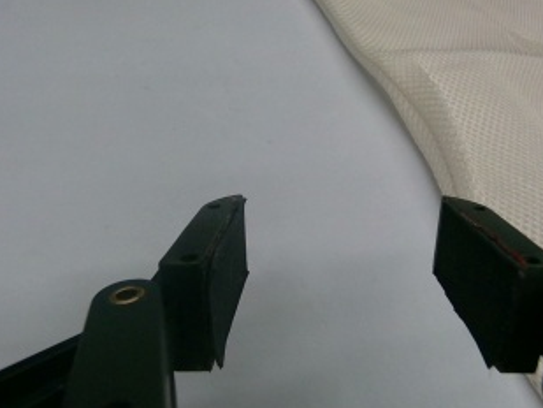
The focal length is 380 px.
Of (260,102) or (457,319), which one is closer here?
(457,319)

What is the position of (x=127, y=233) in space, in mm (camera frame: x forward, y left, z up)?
(173, 63, -13)

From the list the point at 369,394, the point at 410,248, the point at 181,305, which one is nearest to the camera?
the point at 181,305

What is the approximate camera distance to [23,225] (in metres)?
0.170

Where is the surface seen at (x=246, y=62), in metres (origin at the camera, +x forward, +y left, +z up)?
(0.266, 0.016, 0.098)

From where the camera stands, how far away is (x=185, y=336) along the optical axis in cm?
7.4

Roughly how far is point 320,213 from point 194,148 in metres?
0.077

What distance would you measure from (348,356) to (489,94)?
0.644 feet

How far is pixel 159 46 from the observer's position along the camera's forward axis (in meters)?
0.264

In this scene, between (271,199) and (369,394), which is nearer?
(369,394)

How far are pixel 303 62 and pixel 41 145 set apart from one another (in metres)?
0.173

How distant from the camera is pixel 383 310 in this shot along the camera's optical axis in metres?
0.162

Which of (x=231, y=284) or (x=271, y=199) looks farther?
(x=271, y=199)

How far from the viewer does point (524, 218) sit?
0.187 metres

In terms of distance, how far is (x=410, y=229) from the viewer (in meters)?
0.191

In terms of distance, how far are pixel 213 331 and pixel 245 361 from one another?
0.257 ft

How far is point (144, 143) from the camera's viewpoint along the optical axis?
20.7 cm

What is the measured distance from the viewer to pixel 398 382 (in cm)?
14.4

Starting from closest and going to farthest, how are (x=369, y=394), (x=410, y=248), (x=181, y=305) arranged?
(x=181, y=305)
(x=369, y=394)
(x=410, y=248)

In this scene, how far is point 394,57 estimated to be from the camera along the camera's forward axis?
0.255 metres

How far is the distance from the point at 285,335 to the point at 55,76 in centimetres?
19.8

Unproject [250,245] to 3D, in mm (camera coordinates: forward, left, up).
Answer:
(176, 9, -19)

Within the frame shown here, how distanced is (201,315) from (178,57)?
22.6 centimetres
